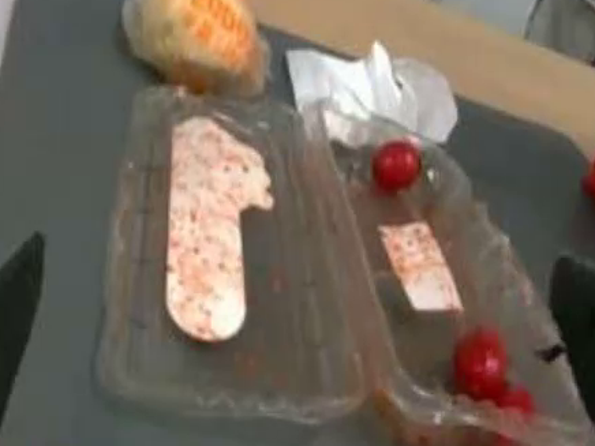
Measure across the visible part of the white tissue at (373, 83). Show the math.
True size ≈ 12.8 cm
Edges: (286, 61), (454, 104)
Size in the image = √((454 − 286)² + (104 − 61)²) = 173 px
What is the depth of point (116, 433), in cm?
24.0
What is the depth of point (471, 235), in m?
0.362
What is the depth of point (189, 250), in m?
0.310
